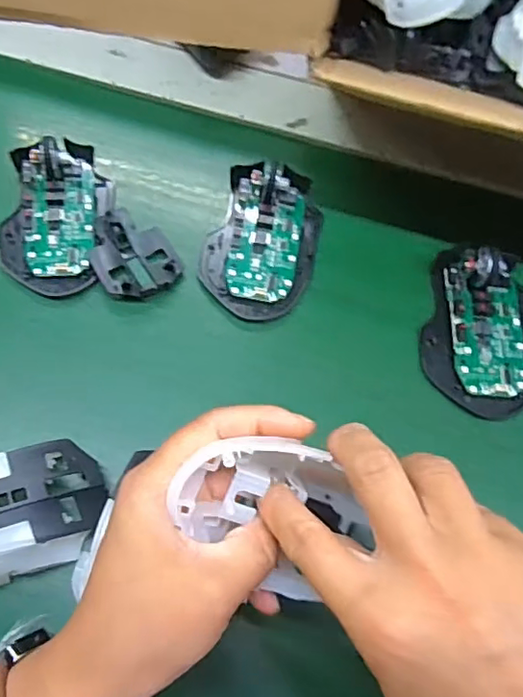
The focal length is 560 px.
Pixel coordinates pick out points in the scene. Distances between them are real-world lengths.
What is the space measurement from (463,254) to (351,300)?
0.264 feet

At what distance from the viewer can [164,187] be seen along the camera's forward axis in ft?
1.331

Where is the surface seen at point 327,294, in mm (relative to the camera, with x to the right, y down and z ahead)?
(40, -32, 382)

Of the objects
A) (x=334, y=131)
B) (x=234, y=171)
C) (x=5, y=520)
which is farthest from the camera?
(x=334, y=131)

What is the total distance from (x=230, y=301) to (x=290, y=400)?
0.076 m

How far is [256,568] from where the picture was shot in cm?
20.5

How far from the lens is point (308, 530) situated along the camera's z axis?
196 millimetres

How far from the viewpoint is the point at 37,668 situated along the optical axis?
0.624 feet

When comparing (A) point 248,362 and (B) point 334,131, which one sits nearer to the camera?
(A) point 248,362

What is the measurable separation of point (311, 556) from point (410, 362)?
20.5 centimetres

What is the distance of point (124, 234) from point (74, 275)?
45mm

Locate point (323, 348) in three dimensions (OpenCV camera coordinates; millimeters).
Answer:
(37, 3, 367)

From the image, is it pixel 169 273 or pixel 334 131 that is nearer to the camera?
pixel 169 273

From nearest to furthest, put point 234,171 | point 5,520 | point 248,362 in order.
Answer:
point 5,520, point 248,362, point 234,171

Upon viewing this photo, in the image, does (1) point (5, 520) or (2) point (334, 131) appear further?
(2) point (334, 131)

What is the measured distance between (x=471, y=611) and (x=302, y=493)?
7.8cm

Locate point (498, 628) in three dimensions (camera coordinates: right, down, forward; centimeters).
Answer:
(7.0, 8.6, 16.7)

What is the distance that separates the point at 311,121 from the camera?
445 mm

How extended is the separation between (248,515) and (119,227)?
0.236 meters

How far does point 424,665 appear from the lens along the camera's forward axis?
16.4 cm

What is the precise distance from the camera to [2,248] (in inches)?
14.42

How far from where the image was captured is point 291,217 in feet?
1.304

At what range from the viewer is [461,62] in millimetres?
349
